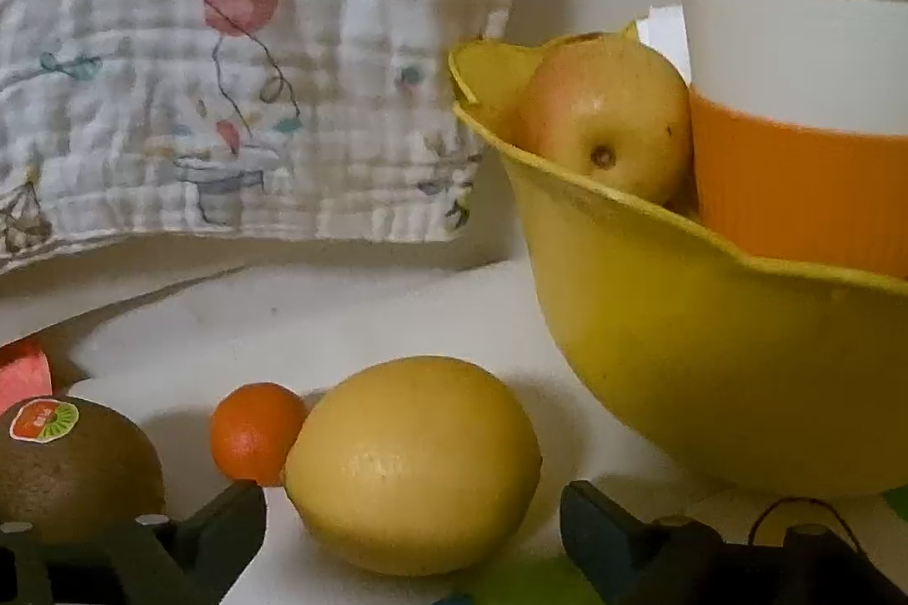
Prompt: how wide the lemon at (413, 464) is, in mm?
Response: Around 61 mm, I'd say.

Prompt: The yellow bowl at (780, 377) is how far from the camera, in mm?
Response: 109 mm from the camera.

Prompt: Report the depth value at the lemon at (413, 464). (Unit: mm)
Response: It's 139 mm away.

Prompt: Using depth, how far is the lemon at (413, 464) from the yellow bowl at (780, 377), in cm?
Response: approx 8.2 cm

